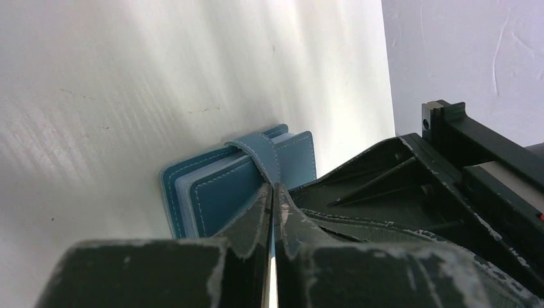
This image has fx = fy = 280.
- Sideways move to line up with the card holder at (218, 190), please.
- left 0.025 metres
